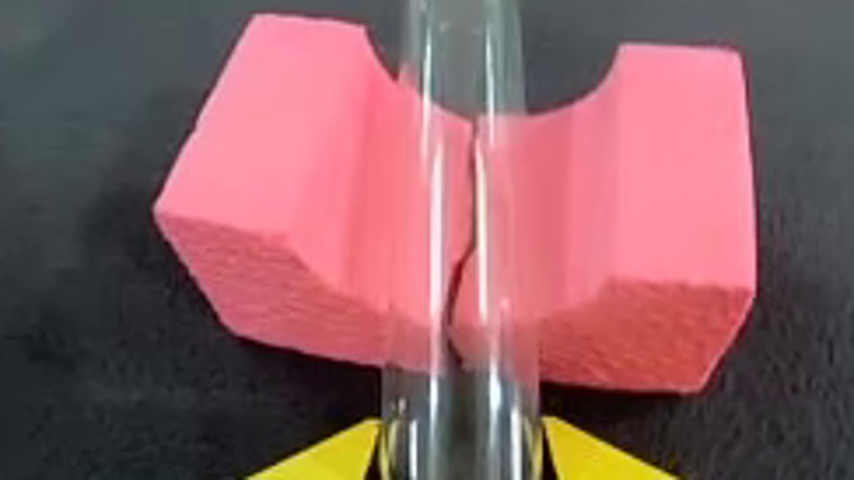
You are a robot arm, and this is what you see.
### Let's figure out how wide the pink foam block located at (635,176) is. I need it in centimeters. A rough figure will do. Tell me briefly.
The pink foam block located at (635,176) has a width of 3 centimeters.

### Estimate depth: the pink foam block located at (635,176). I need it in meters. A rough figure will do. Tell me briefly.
From the lens, the pink foam block located at (635,176) is about 0.10 meters away.

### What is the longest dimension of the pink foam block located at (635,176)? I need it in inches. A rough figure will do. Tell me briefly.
The estimate for the length of the pink foam block located at (635,176) is 2 inches.

